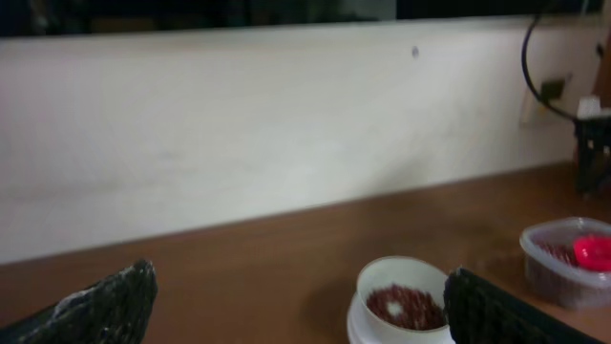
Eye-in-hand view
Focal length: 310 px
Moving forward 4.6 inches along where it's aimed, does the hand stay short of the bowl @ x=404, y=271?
Yes
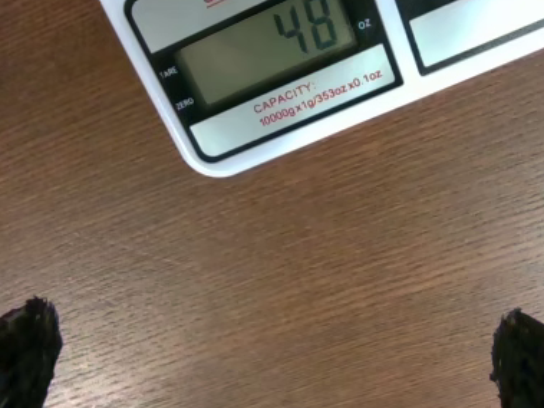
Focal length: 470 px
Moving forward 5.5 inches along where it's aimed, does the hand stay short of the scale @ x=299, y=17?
No
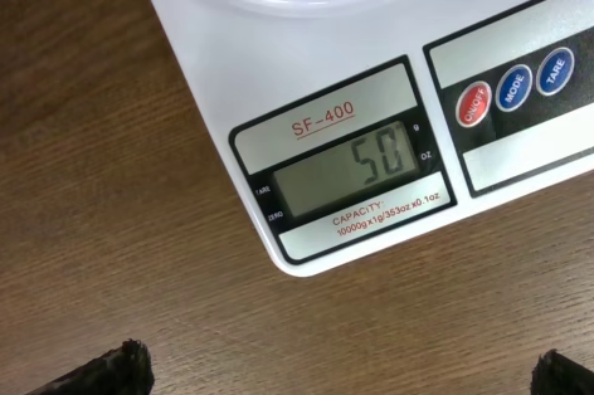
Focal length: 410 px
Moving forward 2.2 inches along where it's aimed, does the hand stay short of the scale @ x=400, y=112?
Yes
